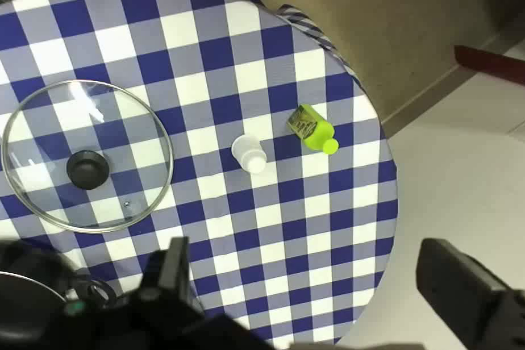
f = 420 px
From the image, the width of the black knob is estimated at 55 mm.
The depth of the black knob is 570 mm.
